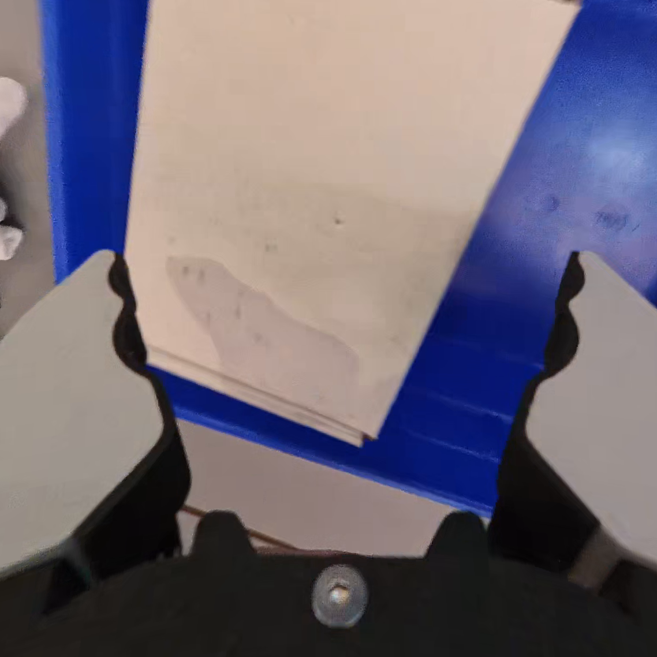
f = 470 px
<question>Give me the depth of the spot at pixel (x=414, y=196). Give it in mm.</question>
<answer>around 127 mm</answer>
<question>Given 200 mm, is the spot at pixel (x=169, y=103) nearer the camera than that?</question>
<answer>yep</answer>
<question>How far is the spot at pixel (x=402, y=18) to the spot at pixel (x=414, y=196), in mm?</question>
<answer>around 45 mm</answer>
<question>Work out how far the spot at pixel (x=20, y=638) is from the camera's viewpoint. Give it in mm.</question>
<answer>around 54 mm</answer>
